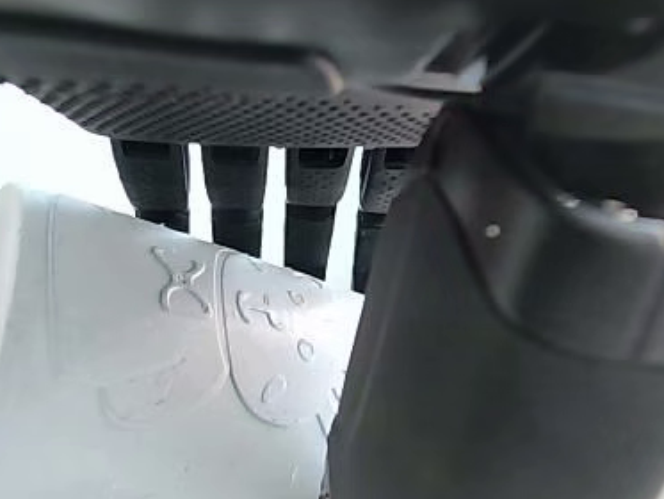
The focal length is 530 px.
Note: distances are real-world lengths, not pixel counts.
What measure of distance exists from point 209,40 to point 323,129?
29 mm

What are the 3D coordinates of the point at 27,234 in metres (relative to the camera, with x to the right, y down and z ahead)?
(-0.046, -0.002, 0.077)

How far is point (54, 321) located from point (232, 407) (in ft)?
0.104

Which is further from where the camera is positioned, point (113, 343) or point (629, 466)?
point (113, 343)

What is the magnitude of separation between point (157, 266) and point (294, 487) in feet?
0.151

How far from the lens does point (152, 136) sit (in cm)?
8.6

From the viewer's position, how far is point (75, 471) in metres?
0.073

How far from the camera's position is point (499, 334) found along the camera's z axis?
4.8cm

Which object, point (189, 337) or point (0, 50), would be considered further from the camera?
point (189, 337)

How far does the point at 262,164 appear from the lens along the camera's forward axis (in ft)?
0.395

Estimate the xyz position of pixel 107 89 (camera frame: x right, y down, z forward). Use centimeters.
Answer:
(-2.8, -2.0, 6.6)

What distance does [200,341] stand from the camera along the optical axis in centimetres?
8.7

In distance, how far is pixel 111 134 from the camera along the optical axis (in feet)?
0.287

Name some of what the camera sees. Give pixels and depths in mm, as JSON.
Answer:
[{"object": "cup", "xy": [98, 384], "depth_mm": 76}]

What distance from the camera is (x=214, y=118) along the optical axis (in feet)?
0.251

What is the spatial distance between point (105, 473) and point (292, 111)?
0.060m

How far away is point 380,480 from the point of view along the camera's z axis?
5.9 centimetres
